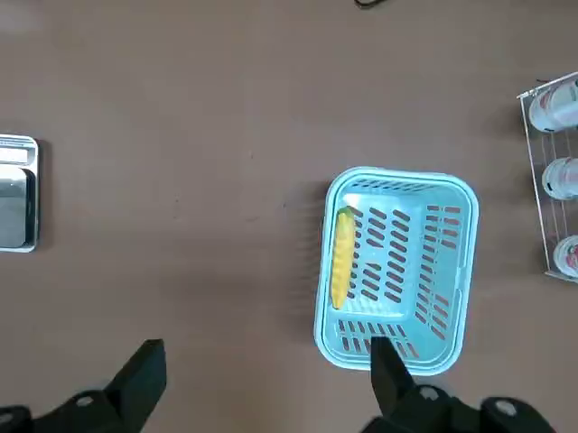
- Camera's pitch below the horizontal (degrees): 87°
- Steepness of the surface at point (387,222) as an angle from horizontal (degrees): 1°
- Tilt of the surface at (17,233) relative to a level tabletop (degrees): 6°
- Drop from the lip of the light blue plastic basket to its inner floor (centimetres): 14.9 cm
